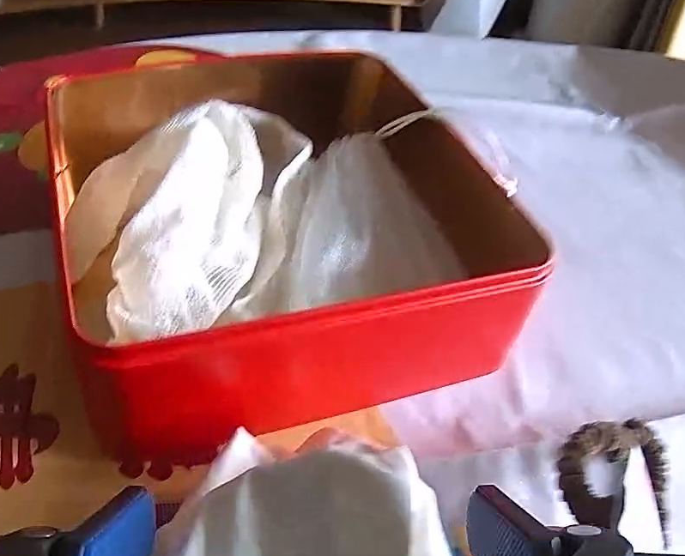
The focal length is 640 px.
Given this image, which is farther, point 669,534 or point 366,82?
point 366,82

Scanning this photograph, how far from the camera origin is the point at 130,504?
12.6 cm

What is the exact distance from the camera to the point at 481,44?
1.765ft

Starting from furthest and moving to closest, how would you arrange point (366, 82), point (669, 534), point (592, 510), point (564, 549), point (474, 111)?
1. point (474, 111)
2. point (366, 82)
3. point (669, 534)
4. point (592, 510)
5. point (564, 549)

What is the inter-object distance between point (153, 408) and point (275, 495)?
0.215ft

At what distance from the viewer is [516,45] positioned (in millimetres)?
547

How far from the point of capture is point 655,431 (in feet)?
0.79

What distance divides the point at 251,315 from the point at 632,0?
172.2 centimetres

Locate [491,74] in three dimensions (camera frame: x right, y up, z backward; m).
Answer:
(0.121, 0.167, -0.495)

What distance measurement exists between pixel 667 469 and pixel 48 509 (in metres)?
0.24

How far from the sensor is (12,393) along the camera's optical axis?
0.733 ft

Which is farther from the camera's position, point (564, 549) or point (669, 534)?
point (669, 534)

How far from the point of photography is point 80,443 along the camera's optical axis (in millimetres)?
214

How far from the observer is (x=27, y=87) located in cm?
38.6

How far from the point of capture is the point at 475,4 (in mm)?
1596

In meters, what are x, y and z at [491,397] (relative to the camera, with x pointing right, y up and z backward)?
(0.062, -0.049, -0.260)

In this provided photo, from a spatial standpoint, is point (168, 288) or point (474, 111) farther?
point (474, 111)

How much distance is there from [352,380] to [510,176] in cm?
21.3

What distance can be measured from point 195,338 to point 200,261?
1.88 inches

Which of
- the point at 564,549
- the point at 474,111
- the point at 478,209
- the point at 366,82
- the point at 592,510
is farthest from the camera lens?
the point at 474,111

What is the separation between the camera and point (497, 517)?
0.12 meters

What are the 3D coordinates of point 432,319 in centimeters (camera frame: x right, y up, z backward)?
(3.1, -1.4, -21.9)

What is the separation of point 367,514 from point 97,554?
6.0 centimetres
